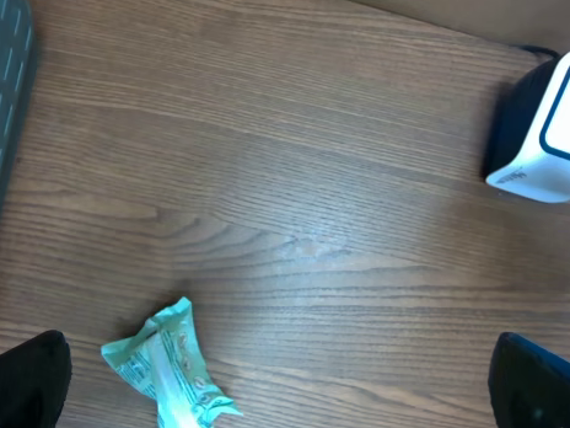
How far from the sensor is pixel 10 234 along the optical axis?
1.127 ft

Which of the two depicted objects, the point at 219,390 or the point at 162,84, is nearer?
the point at 219,390

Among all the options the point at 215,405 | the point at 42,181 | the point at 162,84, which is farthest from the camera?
the point at 162,84

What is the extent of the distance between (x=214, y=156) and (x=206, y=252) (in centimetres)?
9.1

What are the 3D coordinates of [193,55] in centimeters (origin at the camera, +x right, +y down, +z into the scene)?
(-9.0, -15.5, 38.7)

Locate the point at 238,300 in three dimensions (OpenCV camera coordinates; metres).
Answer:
(-0.043, 0.080, 0.369)

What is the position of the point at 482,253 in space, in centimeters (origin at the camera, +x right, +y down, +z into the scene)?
(20.2, 4.1, 41.2)

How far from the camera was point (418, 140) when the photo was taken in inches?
16.34

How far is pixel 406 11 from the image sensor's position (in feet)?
1.396

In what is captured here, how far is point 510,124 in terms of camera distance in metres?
0.397

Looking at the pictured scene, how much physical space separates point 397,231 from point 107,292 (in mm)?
280

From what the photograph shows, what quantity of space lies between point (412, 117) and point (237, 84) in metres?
0.182

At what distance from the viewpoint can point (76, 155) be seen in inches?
14.17

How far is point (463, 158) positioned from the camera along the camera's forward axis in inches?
16.57

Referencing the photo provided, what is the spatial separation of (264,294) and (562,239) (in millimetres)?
322

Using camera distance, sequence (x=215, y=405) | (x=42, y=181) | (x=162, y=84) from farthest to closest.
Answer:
(x=162, y=84) → (x=42, y=181) → (x=215, y=405)

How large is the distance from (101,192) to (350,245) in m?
0.239

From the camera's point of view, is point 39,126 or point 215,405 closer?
point 215,405

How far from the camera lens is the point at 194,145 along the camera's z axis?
37.8 centimetres

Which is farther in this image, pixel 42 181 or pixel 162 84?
pixel 162 84

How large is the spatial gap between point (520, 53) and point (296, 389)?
1.407 feet

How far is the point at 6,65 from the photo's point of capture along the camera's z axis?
29.3 centimetres

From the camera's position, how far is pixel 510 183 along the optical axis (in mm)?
400
